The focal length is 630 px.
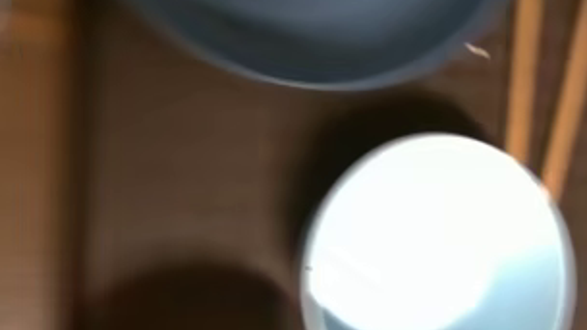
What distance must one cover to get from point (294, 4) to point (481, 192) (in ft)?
0.400

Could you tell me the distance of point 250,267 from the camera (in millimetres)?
281

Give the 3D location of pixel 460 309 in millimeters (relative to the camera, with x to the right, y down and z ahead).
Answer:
(80, 70, 308)

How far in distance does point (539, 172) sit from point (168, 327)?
0.201 m

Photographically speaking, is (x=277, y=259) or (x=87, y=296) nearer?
(x=87, y=296)

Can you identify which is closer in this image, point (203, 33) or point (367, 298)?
point (203, 33)

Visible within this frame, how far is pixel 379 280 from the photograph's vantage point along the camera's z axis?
29.4 cm

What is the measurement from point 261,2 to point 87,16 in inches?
3.07

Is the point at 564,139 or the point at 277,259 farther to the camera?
the point at 564,139

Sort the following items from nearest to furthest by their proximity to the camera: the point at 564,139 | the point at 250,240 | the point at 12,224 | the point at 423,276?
the point at 12,224 → the point at 250,240 → the point at 423,276 → the point at 564,139

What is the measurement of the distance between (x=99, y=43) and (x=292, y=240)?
122 millimetres

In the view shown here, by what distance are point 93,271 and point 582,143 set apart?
255mm

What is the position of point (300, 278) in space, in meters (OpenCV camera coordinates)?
(0.003, 0.051, 0.284)

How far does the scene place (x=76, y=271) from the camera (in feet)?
0.845

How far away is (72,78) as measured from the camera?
0.262 meters

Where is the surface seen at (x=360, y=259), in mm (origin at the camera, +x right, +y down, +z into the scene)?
(30, 43, 290)

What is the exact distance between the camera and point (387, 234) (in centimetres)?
29.5

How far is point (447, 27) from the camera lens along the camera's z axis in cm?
27.2

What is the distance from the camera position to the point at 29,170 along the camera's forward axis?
0.255 m

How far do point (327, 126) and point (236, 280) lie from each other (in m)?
0.083

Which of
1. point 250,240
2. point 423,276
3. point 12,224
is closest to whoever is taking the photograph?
point 12,224

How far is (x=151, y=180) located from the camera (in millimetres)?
270

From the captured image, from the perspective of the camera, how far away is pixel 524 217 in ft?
0.953
